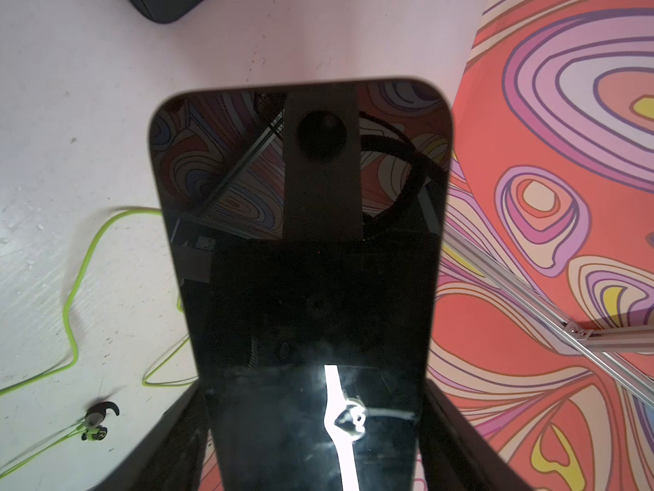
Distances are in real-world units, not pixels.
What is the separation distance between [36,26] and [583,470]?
92.5 centimetres

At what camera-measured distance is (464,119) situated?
0.482m

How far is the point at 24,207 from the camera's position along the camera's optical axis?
109 millimetres

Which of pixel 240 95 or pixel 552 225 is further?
pixel 552 225

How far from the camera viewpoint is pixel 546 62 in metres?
0.346

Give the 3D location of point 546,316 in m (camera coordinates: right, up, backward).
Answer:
(0.503, -0.152, -0.673)

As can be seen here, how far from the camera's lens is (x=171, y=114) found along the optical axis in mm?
65

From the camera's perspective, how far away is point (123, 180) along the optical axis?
0.134 metres

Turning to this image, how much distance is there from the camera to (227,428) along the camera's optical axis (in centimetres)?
9.3

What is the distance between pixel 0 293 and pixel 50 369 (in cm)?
7.9

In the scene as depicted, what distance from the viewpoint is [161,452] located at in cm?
6.4

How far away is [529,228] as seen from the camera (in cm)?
56.1

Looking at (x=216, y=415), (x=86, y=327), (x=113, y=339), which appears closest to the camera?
(x=216, y=415)

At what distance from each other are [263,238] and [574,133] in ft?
1.578

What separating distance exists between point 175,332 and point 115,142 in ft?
0.617

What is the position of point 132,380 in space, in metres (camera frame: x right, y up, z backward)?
(-0.187, -0.121, -0.250)

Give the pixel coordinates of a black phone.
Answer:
(300, 255)

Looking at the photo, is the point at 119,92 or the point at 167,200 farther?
the point at 119,92
